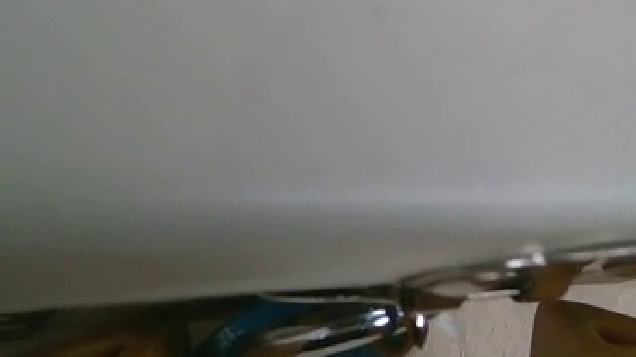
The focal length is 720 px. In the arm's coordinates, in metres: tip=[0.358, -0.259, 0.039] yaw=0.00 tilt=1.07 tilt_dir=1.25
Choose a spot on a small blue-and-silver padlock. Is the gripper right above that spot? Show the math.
Small blue-and-silver padlock: pixel (302, 344)
Spot straight below the gripper: (355, 336)
Error right in the image: about -0.008 m
Error up in the image: about -0.002 m
Image right, in the arm's axes = (cos(yaw), sin(yaw)) = (cos(0.00), sin(0.00)) = (1.000, 0.000)
Image up, in the arm's axes = (-sin(yaw), cos(yaw)) = (0.000, 1.000)
Move = error right * image right + error up * image up = -0.008 * (1.000, 0.000) + (-0.002) * (0.000, 1.000) = (-0.008, -0.002) m
Goal = tip + move = (0.358, -0.259) + (-0.008, -0.002) = (0.350, -0.261) m
Length of the move = sqrt((-0.008)^2 + (-0.002)^2) = 0.008 m
Lined up (within 0.02 m)? 0.008 < 0.02, so yes
